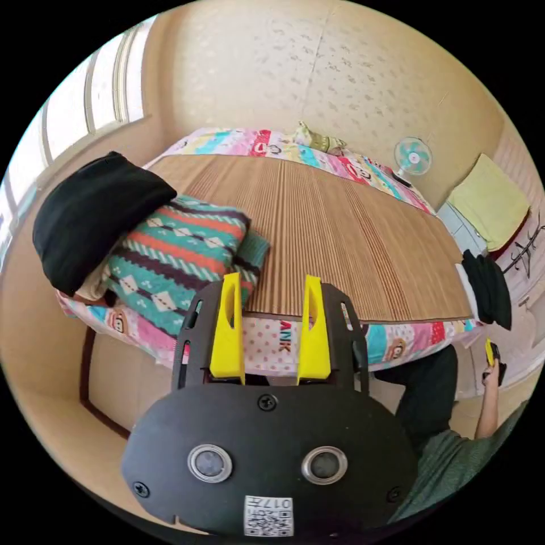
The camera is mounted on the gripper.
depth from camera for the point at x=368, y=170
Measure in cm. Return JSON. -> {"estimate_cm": 106.1}
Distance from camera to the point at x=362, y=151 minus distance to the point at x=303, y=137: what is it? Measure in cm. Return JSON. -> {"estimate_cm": 20.6}
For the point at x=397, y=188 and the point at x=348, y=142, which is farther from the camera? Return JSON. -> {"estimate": "point at x=348, y=142"}
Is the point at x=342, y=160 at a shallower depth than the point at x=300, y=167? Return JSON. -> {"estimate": false}
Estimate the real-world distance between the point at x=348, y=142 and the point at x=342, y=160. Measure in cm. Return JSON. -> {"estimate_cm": 45.7}
